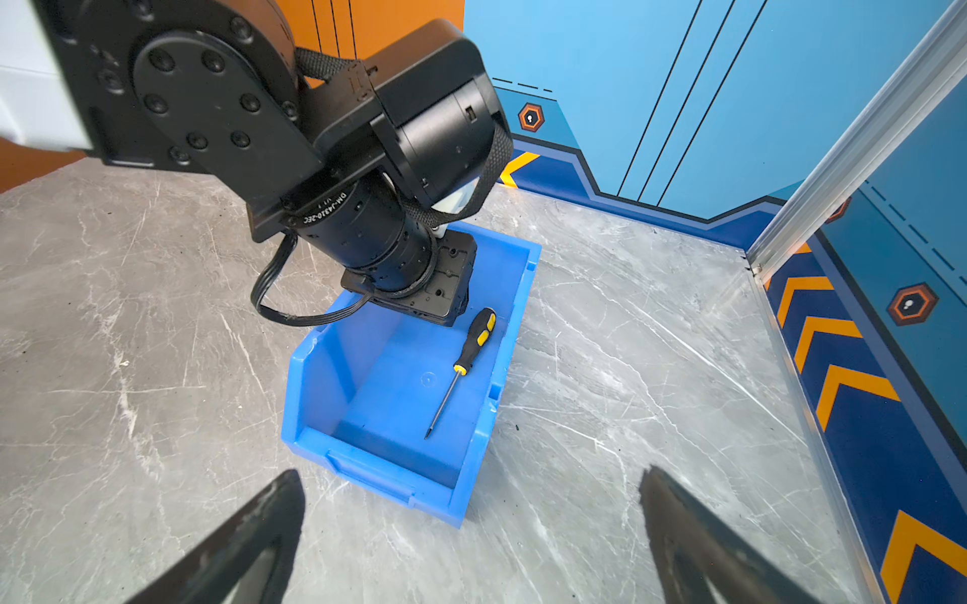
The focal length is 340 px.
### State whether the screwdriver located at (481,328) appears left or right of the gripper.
Right

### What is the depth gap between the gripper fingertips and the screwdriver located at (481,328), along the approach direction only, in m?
0.269 m

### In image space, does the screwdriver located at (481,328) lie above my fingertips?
Yes

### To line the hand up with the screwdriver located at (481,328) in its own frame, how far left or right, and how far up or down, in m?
Right by 0.014 m; down by 0.122 m

